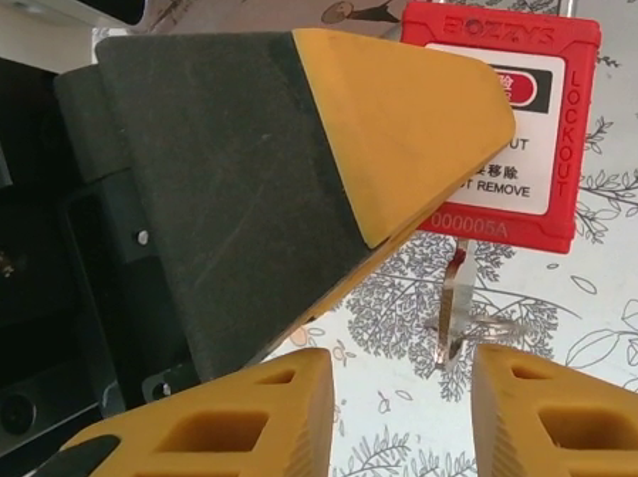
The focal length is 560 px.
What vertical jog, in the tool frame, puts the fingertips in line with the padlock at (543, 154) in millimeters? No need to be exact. up by 28 millimeters
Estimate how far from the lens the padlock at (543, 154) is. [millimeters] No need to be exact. 106 millimeters
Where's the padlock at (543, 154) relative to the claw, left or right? right
